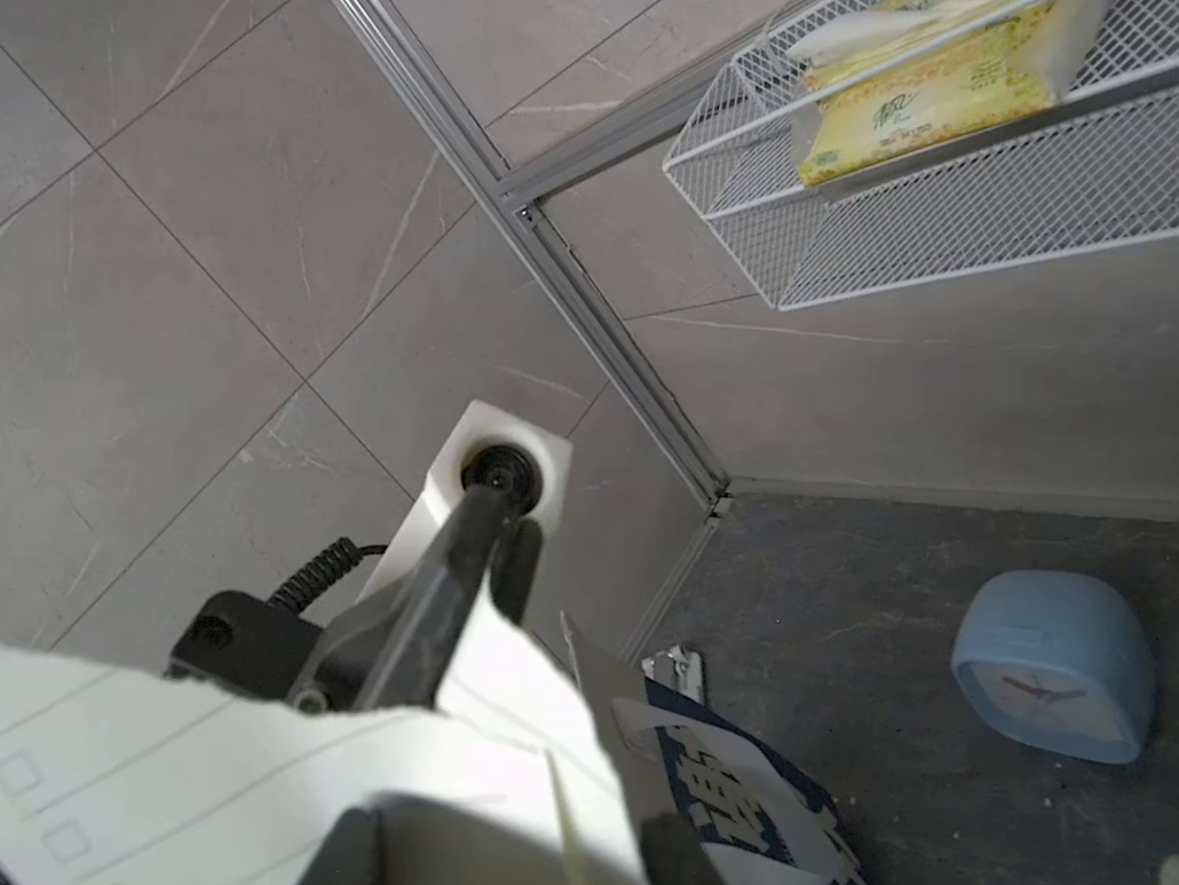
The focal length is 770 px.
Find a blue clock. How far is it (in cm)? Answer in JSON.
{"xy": [1049, 661], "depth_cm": 44.4}
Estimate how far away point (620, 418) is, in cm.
91.2
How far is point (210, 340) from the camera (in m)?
0.693
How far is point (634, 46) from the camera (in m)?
0.604
